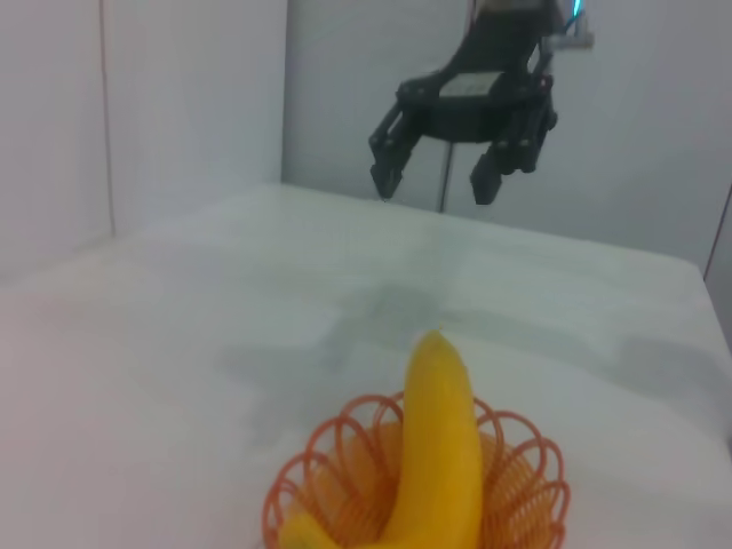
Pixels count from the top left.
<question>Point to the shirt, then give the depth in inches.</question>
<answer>I'd need a view that shows the shirt, and this one doesn't.</answer>
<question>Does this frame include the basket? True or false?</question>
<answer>True</answer>
